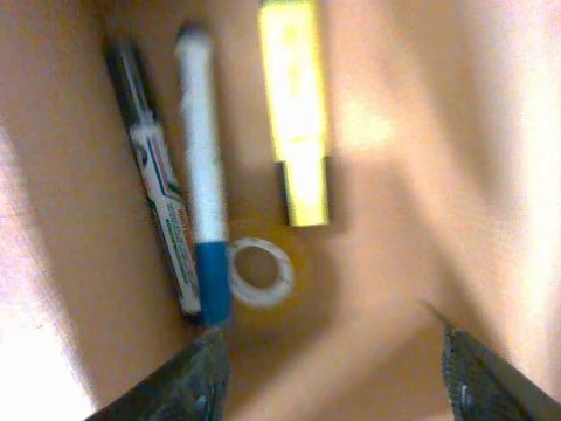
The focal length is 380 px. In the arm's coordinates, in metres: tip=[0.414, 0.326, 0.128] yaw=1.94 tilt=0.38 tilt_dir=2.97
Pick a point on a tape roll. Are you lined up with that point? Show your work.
Tape roll: pixel (268, 305)
Going straight down, the gripper lands at: (294, 246)
Offset right in the picture: about -0.016 m
Offset up in the picture: about -0.035 m
Picture right, in the arm's axes = (cos(yaw), sin(yaw)) = (cos(1.94), sin(1.94)) = (-0.361, 0.933)
Picture up, in the arm's axes = (-sin(yaw), cos(yaw)) = (-0.933, -0.361)
Move = offset right * picture right + offset up * picture up = -0.016 * (-0.361, 0.933) + (-0.035) * (-0.933, -0.361) = (0.038, -0.002) m
New position = tip + move = (0.414, 0.326) + (0.038, -0.002) = (0.452, 0.324) m
Distance to move = sqrt(0.038^2 + (-0.002)^2) = 0.038 m
Lined up (within 0.02 m)? 0.038 >= 0.02, so no
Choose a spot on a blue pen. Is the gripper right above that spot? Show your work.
Blue pen: pixel (193, 41)
Going straight down, the gripper lands at: (294, 246)
Offset right in the picture: about -0.053 m
Offset up in the picture: about 0.110 m
Picture right, in the arm's axes = (cos(yaw), sin(yaw)) = (cos(1.94), sin(1.94)) = (-0.361, 0.933)
Picture up, in the arm's axes = (-sin(yaw), cos(yaw)) = (-0.933, -0.361)
Move = offset right * picture right + offset up * picture up = -0.053 * (-0.361, 0.933) + 0.110 * (-0.933, -0.361) = (-0.083, -0.089) m
New position = tip + move = (0.414, 0.326) + (-0.083, -0.089) = (0.331, 0.237) m
Distance to move = sqrt((-0.083)^2 + (-0.089)^2) = 0.122 m
Lined up (within 0.02 m)? 0.122 >= 0.02, so no
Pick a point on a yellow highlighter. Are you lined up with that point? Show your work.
Yellow highlighter: pixel (291, 56)
Going straight down, the gripper lands at: (294, 246)
Offset right in the picture: about -0.002 m
Offset up in the picture: about 0.103 m
Picture right, in the arm's axes = (cos(yaw), sin(yaw)) = (cos(1.94), sin(1.94)) = (-0.361, 0.933)
Picture up, in the arm's axes = (-sin(yaw), cos(yaw)) = (-0.933, -0.361)
Move = offset right * picture right + offset up * picture up = -0.002 * (-0.361, 0.933) + 0.103 * (-0.933, -0.361) = (-0.095, -0.039) m
New position = tip + move = (0.414, 0.326) + (-0.095, -0.039) = (0.319, 0.287) m
Distance to move = sqrt((-0.095)^2 + (-0.039)^2) = 0.103 m
Lined up (within 0.02 m)? 0.103 >= 0.02, so no
